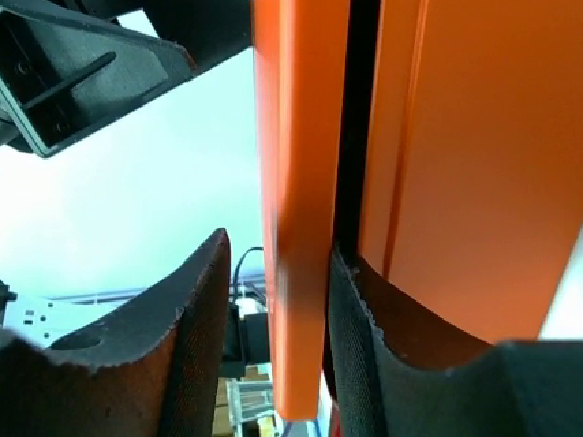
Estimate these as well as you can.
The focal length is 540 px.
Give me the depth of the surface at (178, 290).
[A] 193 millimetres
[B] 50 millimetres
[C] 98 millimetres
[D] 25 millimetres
[C]
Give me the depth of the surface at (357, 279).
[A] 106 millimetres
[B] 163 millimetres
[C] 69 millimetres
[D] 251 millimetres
[A]
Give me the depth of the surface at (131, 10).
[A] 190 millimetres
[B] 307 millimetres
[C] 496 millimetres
[B]
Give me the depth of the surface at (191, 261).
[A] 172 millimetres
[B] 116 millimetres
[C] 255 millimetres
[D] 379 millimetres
[B]
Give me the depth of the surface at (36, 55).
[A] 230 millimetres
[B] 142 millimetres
[A]
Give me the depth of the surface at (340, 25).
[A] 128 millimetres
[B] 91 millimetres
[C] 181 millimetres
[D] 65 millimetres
[B]
